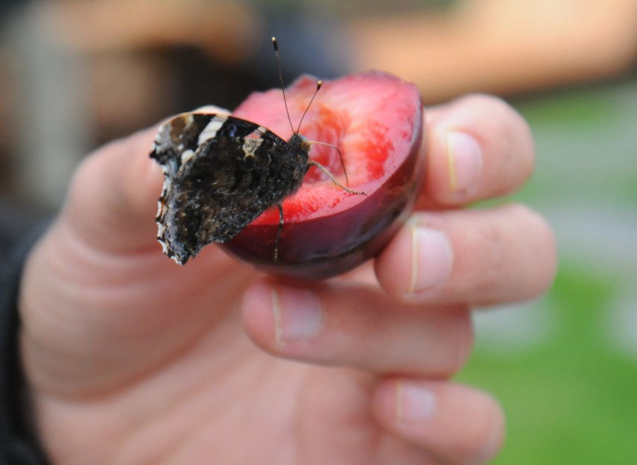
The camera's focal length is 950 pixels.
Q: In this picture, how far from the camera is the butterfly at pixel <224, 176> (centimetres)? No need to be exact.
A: 19 cm from the camera.
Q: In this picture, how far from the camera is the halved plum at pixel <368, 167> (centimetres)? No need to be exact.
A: 20 cm from the camera.
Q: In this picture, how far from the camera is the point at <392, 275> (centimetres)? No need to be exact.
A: 21 cm from the camera.
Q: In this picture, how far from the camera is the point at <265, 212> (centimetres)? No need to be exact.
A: 19 cm from the camera.
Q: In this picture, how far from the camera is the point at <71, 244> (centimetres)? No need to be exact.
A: 26 cm from the camera.
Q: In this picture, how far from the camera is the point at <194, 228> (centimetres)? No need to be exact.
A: 19 cm from the camera.
